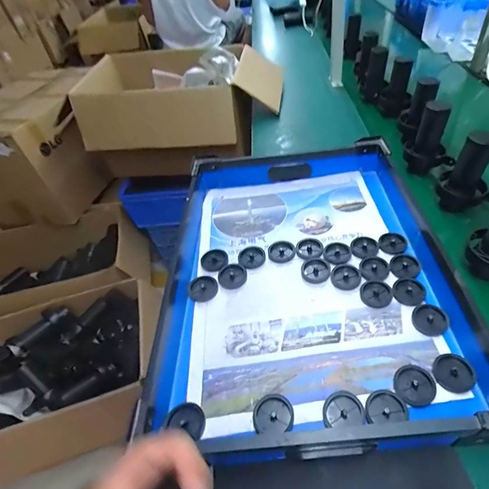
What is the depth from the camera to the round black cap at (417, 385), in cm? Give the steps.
Edge pixels: (393, 385), (436, 385)
Physical span parallel to the image plane ≈ 5.9 cm
Span in the image = 436 − 393 = 43 px
Focal length ≈ 320 px
Depth = focal length × physical span / span in the image = 320 × 5.9 / 43 = 43.9 cm
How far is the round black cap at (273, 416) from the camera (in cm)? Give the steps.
Edge pixels: (252, 413), (293, 413)
Physical span parallel to the image plane ≈ 5.6 cm
Span in the image = 293 − 252 = 41 px
Depth = focal length × physical span / span in the image = 320 × 5.6 / 41 = 43.7 cm
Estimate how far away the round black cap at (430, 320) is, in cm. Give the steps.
Edge pixels: (411, 320), (448, 320)
Physical span parallel to the image plane ≈ 5.8 cm
Span in the image = 448 − 411 = 37 px
Depth = focal length × physical span / span in the image = 320 × 5.8 / 37 = 50.2 cm
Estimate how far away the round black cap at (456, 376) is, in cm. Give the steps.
Edge pixels: (432, 373), (474, 373)
Physical span parallel to the image plane ≈ 5.9 cm
Span in the image = 474 − 432 = 42 px
Depth = focal length × physical span / span in the image = 320 × 5.9 / 42 = 45.0 cm
